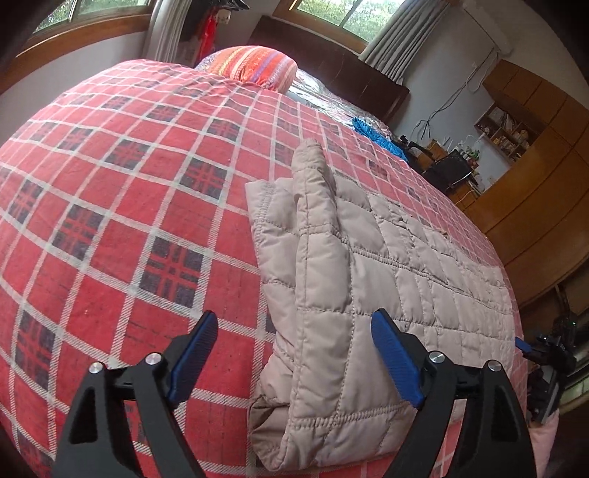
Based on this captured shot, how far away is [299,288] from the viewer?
0.129 meters

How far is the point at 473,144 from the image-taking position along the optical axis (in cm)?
209.8

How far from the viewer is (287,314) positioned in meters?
0.129

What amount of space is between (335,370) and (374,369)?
0.088 ft

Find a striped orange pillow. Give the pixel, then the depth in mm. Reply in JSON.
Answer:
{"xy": [253, 66], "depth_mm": 861}

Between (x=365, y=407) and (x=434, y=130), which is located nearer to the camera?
(x=365, y=407)

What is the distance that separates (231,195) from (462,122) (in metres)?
3.320

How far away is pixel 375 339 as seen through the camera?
4.42 inches

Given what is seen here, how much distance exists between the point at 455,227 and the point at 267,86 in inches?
39.74

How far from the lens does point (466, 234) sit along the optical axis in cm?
51.8

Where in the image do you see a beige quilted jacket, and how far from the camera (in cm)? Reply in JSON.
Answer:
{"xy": [368, 279], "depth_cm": 14.8}

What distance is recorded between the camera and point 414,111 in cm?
209.4

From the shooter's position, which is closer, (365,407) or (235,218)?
(365,407)

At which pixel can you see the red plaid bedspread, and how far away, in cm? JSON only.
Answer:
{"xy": [128, 206], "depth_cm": 15.1}

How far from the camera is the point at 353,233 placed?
0.569 feet

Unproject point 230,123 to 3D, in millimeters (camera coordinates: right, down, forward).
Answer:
(-89, -180, 275)

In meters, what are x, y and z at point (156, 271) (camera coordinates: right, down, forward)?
(-0.098, 0.015, 0.140)

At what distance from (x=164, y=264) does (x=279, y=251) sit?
0.086m

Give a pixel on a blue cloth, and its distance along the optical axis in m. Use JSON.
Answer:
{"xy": [376, 136], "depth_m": 1.436}

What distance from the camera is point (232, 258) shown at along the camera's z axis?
0.175 m

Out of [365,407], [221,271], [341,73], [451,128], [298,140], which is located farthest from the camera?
[451,128]
